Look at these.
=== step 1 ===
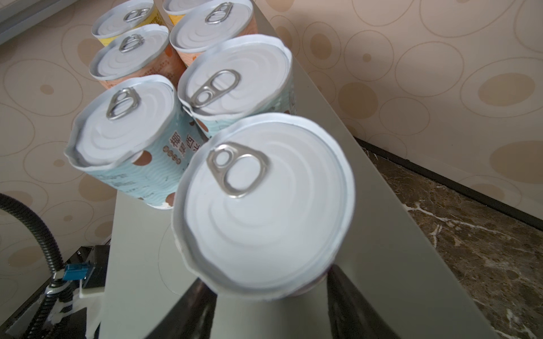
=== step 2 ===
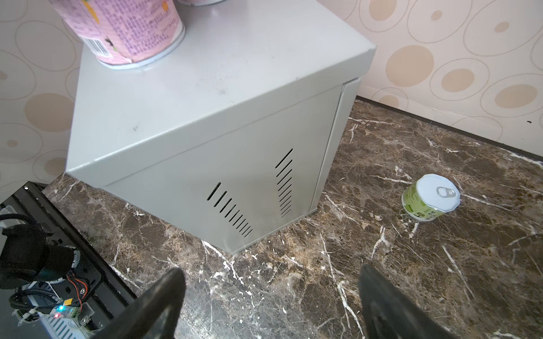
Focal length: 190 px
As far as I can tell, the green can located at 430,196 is 0.371 m from the camera.
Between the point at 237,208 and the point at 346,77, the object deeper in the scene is the point at 237,208.
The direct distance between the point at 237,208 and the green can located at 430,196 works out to 0.377 m.
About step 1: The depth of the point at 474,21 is 0.272 m.
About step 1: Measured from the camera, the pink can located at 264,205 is 0.075 m away.
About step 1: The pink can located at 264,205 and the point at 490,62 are 0.436 m apart.
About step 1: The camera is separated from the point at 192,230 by 0.076 m.
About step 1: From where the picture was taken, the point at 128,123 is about 0.119 m away.
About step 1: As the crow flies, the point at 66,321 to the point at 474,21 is 0.631 m.
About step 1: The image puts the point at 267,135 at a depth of 0.092 m.
